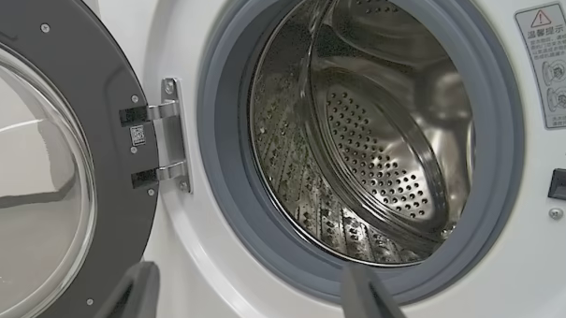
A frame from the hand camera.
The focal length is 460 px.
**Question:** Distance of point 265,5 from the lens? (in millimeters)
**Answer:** Approximately 442 mm.

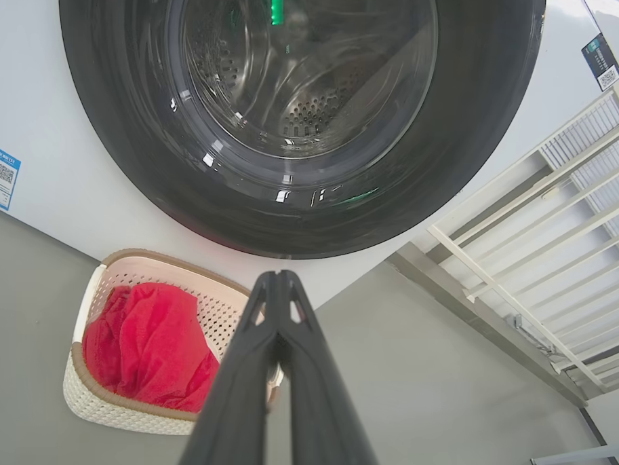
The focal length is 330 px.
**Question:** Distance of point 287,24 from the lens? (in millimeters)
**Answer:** Approximately 371 mm.

